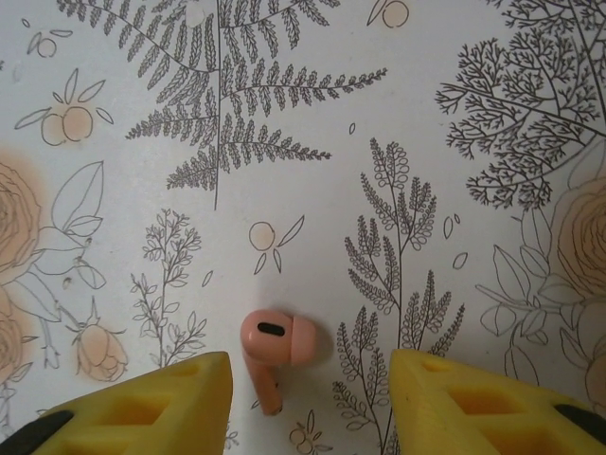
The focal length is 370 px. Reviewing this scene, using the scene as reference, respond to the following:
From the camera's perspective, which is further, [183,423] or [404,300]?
[404,300]

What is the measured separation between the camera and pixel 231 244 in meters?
0.112

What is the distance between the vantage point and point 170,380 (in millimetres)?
75

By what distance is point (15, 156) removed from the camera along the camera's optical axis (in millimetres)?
115

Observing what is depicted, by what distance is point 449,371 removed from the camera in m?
0.077

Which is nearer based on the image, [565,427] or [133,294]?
[565,427]

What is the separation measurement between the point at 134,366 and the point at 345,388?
2.63 inches

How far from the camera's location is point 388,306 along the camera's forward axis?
109 millimetres

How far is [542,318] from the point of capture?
106mm

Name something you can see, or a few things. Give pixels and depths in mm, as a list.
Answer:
- loose earbud [270, 344]: 103 mm

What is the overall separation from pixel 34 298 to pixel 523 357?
0.153 meters

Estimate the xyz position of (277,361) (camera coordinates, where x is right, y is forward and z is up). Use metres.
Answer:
(-0.008, 0.104, -0.038)

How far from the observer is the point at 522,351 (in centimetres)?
10.7

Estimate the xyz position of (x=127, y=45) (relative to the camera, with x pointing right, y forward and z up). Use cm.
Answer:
(-5.4, 11.0, 5.4)

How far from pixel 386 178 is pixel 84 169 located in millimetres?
92

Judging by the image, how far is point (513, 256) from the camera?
0.345 feet

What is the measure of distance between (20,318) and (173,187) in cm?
6.8
